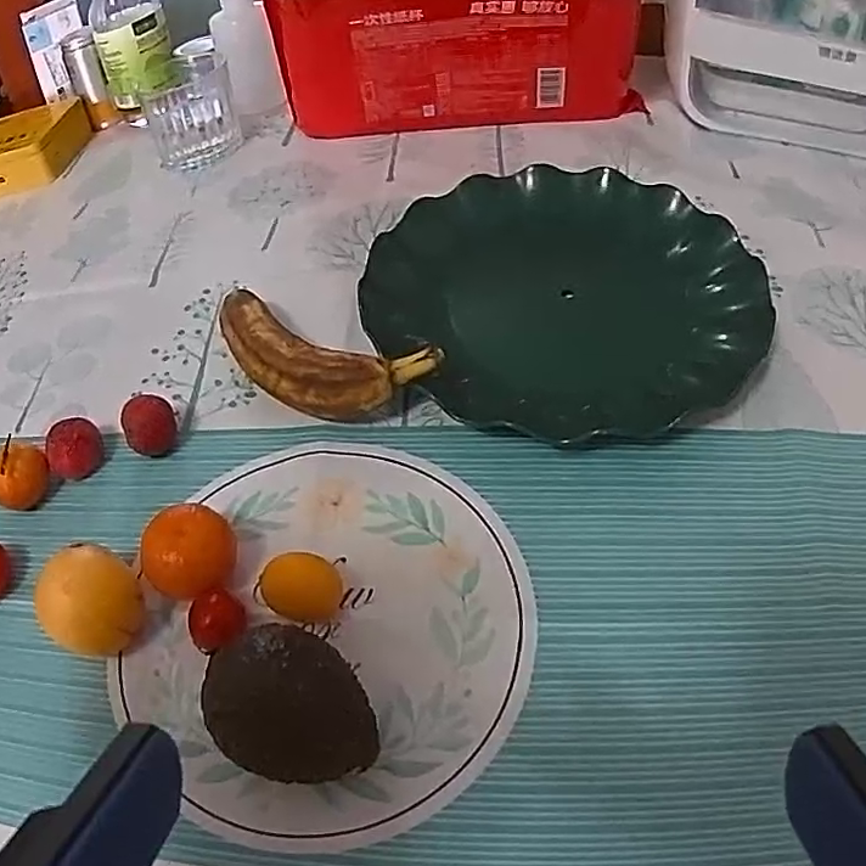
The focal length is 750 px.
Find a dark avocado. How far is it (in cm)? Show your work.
Pixel: (287, 708)
Opposite edges: (246, 631), (322, 783)
Span in pixels = √((322 − 246)² + (783 − 631)²) = 170 px
Real span ≈ 6.5 cm
Depth = focal length × real span / span in pixels = 750 × 6.5 / 170 = 28.7 cm
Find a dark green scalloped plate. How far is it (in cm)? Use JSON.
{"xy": [591, 307], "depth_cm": 42.3}
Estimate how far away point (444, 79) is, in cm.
51.5
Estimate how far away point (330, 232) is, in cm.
48.7
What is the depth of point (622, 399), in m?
0.380
